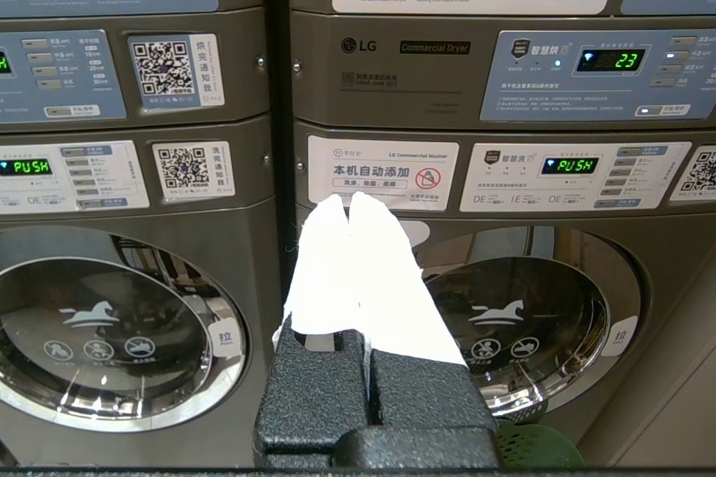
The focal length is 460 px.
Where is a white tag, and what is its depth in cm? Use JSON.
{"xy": [399, 171], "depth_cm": 59.0}
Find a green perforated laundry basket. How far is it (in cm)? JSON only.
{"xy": [535, 448], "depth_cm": 98.8}
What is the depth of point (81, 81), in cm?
52.2
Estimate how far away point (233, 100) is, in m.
0.560
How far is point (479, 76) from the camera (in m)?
0.508
